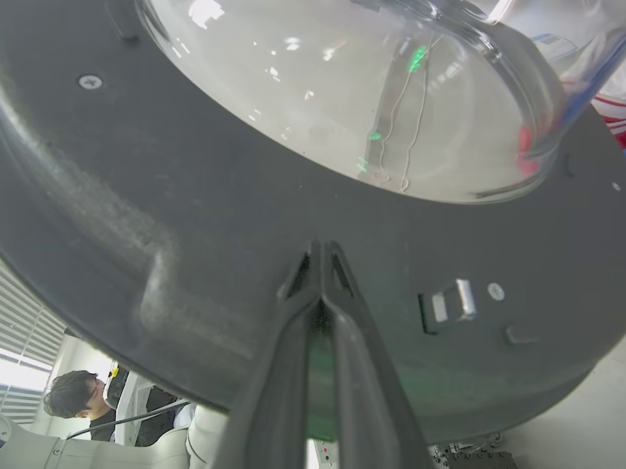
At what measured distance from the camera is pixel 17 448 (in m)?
0.32

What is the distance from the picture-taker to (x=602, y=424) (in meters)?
0.45

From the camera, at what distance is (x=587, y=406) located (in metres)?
0.47

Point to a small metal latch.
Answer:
[455,300]

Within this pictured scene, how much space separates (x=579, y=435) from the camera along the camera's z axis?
0.47 m

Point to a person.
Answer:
[72, 397]

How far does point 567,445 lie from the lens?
48.3 centimetres

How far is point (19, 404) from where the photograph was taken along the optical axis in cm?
291.8
